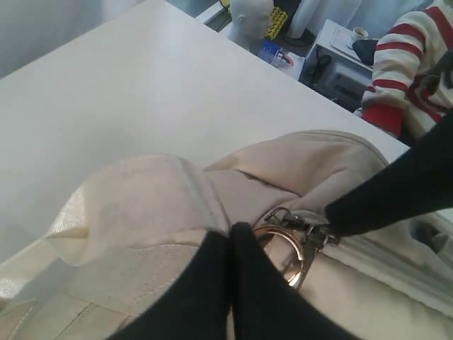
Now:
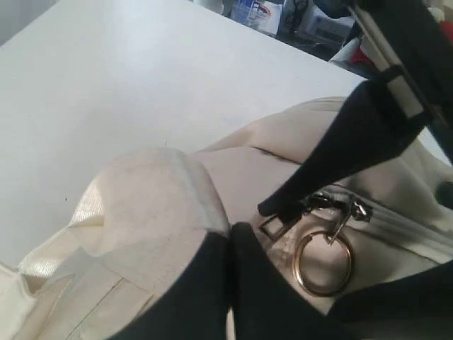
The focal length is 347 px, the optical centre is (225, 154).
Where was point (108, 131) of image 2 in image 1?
[134, 154]
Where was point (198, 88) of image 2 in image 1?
[229, 124]
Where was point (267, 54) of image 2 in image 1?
[299, 101]
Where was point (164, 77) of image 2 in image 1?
[196, 108]
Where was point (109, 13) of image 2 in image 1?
[149, 40]
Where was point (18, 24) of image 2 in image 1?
[58, 37]
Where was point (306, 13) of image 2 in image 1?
[327, 69]
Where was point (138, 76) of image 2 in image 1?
[170, 104]
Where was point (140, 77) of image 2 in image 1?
[172, 105]
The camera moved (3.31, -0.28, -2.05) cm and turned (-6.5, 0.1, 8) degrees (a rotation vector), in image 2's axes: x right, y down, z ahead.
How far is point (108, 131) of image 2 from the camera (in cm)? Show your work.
In image 1: (134, 154)
Lens distortion: small
Corrected for the turn = (134, 154) rotated by (6.5, -0.1, -8) degrees = (131, 127)
Shift in x = 131 - 108 = 23 px
Pixels from centre = 131 - 225 = -94 px
Depth = (focal length * move right - pixels from centre * move ahead) / shift = (347 * 3.31 - (-94) * (-2.05)) / 23 = (1148.57 - 192.7) / 23 = 955.87 / 23 = 41.6 cm
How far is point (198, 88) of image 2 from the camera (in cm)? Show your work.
In image 1: (229, 124)
Lens distortion: small
Corrected for the turn = (229, 124) rotated by (6.5, -0.1, -8) degrees = (221, 84)
Shift in x = 221 - 198 = 23 px
Pixels from centre = 221 - 225 = -4 px
Depth = (focal length * move right - pixels from centre * move ahead) / shift = (347 * 3.31 - (-4) * (-2.05)) / 23 = (1148.57 - 8.2) / 23 = 1140.37 / 23 = 49.6 cm
